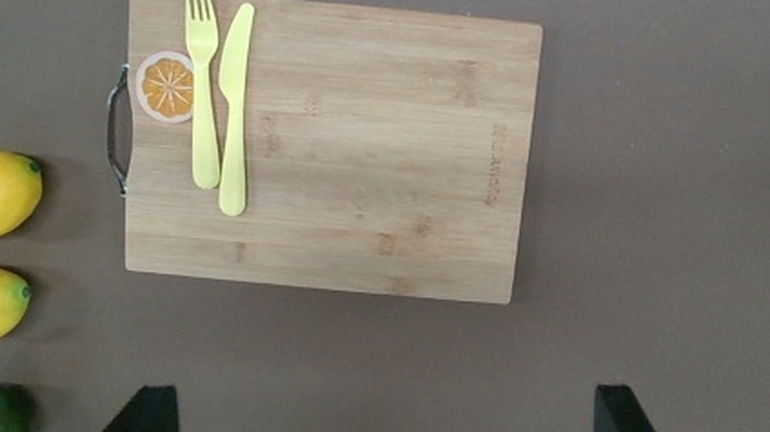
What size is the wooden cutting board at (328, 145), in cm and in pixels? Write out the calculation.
Real size ≈ 32.5 cm
Opposite edges: (131, 128), (527, 164)
Apparent size = √((527 − 131)² + (164 − 128)²) = 398 px
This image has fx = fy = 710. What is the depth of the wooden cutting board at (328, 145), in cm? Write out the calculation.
Distance from the camera = focal length × real size ÷ apparent size = 710 × 32.5 ÷ 398 = 58.0 cm
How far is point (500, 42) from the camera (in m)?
0.56
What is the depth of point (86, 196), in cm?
59.7
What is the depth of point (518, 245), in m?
0.61
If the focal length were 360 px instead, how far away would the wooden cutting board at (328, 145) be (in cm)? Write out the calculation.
Distance from the camera = focal length × real size ÷ apparent size = 360 × 32.5 ÷ 398 = 29.4 cm
